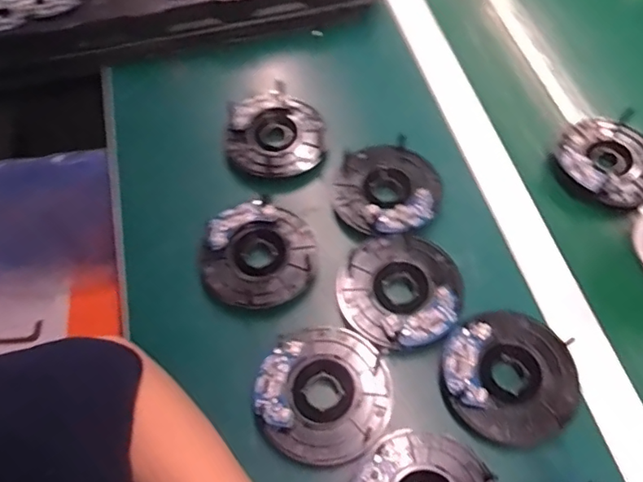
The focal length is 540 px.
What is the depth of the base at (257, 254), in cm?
46.9
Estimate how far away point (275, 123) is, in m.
0.530
